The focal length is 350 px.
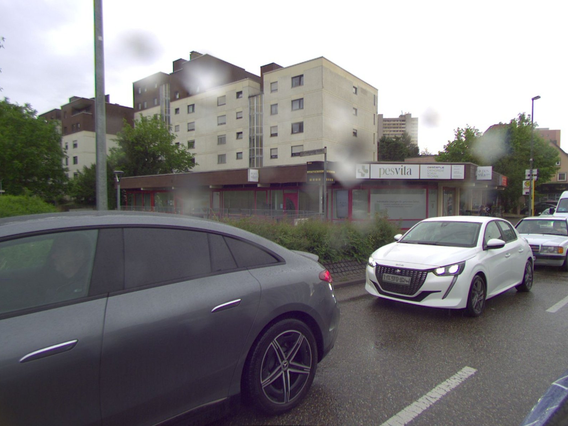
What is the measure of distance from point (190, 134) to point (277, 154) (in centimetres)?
1829

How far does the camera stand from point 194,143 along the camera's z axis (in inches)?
2151

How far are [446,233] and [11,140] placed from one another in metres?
40.5

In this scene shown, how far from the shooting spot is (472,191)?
105 feet

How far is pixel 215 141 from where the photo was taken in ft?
169

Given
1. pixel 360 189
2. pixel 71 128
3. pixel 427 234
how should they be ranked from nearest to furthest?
pixel 427 234 < pixel 360 189 < pixel 71 128

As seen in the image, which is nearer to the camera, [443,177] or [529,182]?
[443,177]

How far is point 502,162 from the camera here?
1550 inches

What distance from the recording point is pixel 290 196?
79.7 feet

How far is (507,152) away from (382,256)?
141 feet

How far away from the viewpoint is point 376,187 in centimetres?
2187

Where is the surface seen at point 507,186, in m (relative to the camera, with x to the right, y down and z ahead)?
(23.34, -2.63, 37.09)

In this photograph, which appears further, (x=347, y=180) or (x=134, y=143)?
(x=134, y=143)

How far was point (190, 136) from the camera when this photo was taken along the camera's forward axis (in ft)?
181

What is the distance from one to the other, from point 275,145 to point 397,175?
26.1 m

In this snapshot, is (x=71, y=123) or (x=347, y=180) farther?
(x=71, y=123)

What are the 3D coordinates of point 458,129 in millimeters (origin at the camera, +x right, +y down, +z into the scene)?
(22615, -10443, 45820)

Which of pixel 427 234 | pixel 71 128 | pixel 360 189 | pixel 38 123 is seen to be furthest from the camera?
pixel 71 128

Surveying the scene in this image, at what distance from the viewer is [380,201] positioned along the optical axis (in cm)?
2172

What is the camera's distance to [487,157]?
128 feet

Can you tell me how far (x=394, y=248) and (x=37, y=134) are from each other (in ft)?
137

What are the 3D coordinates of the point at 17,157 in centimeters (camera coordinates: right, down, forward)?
(-2748, -549, 3608)

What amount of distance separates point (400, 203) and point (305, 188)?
619 centimetres
